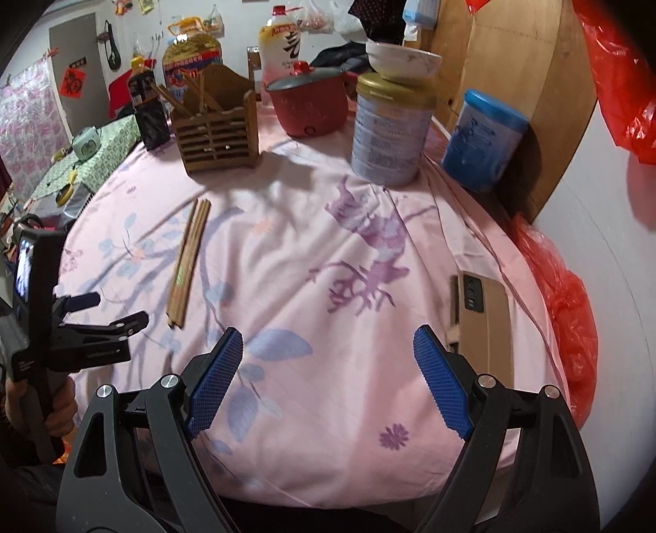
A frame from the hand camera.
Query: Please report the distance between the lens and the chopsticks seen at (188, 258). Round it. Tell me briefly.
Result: Roughly 30 centimetres from the viewpoint.
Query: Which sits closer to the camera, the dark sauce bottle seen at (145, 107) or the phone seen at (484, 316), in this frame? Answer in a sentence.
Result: The nearer one is the phone.
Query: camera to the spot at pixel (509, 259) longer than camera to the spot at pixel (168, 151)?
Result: no
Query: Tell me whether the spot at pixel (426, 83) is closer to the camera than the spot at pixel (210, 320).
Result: no
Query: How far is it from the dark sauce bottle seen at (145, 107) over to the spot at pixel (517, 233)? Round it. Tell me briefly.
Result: Roughly 84 centimetres.
